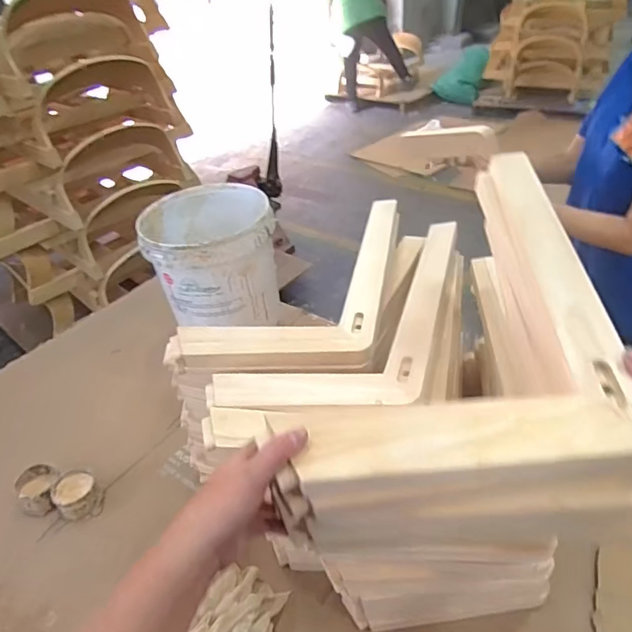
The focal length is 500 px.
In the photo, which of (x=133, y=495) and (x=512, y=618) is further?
(x=133, y=495)

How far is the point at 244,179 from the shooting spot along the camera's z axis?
2648 mm

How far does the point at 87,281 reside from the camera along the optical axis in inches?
81.99

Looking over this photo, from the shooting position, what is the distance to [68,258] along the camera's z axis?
6.560ft

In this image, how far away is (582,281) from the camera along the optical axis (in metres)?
0.491

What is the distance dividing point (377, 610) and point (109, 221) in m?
1.647

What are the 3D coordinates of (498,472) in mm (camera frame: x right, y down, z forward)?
(135, 116, 371)

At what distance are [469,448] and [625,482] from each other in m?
0.137

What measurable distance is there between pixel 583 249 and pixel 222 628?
0.998 meters

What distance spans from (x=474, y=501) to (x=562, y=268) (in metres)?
0.254

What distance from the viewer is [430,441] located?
37.7cm

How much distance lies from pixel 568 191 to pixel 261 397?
2.785ft

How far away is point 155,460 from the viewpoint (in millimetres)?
1057

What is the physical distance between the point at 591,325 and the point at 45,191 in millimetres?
1800

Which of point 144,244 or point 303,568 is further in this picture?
point 144,244

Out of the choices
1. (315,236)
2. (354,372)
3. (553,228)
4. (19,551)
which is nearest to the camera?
(553,228)

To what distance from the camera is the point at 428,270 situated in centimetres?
80.7

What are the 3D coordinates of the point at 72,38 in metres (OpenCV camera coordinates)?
(-0.841, -0.961, 1.737)

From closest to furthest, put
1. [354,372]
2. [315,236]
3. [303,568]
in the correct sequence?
[354,372], [303,568], [315,236]

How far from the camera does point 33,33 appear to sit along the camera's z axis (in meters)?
1.663

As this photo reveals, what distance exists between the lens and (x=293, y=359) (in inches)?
28.74

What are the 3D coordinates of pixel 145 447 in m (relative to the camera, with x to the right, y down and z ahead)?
(-0.364, 0.281, 1.075)

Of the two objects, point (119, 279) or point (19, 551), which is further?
point (119, 279)
